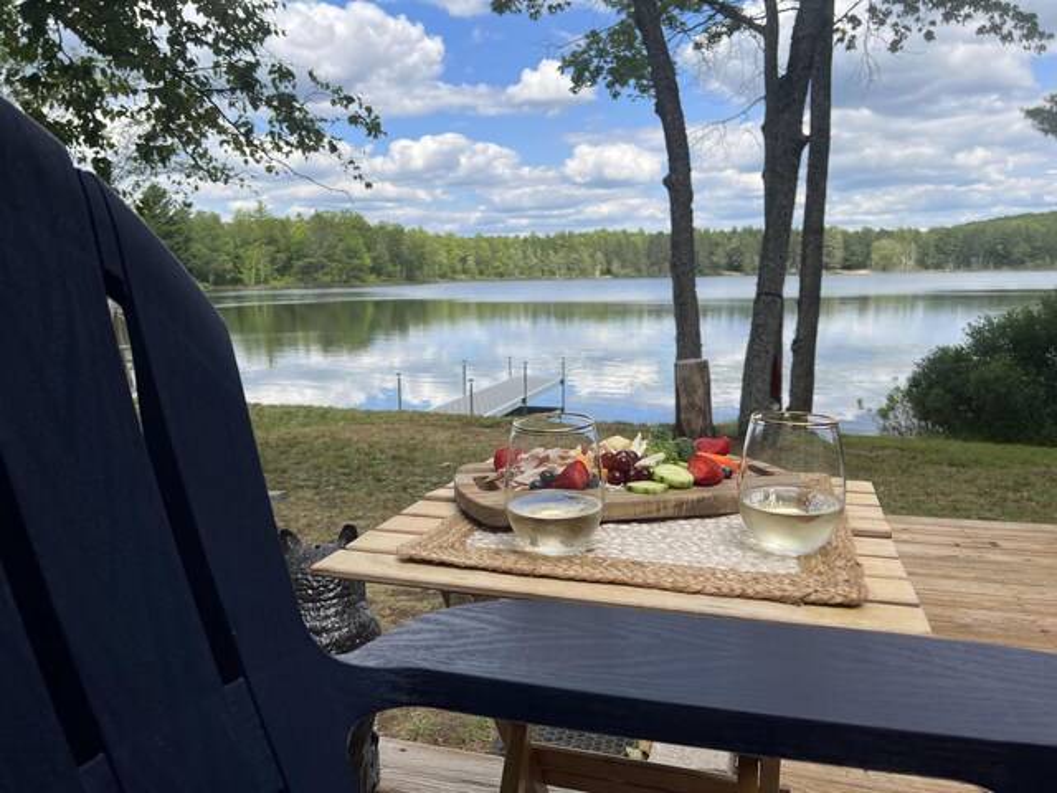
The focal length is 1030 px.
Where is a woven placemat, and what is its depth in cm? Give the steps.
Location: (663, 559)
Edges: (405, 542), (864, 575)
Size in pixels = √((864 - 405)² + (575 - 542)²) = 460 px
Physical size ≈ 41.0 cm
Depth = focal length × physical size / size in pixels = 1030 × 41.0 / 460 = 91.8 cm
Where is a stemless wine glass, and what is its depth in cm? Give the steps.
Location: (791, 481)
Edges: (791, 412), (793, 555)
Size in pixels = √((793 - 791)² + (555 - 412)²) = 143 px
Physical size ≈ 12.7 cm
Depth = focal length × physical size / size in pixels = 1030 × 12.7 / 143 = 91.5 cm
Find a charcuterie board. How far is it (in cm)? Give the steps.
Location: (611, 499)
Edges: (456, 496), (737, 506)
Size in pixels = √((737 - 456)² + (506 - 496)²) = 281 px
Physical size ≈ 26.4 cm
Depth = focal length × physical size / size in pixels = 1030 × 26.4 / 281 = 96.8 cm
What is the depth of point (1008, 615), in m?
1.185
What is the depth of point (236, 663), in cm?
77.6
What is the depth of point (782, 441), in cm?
91.7
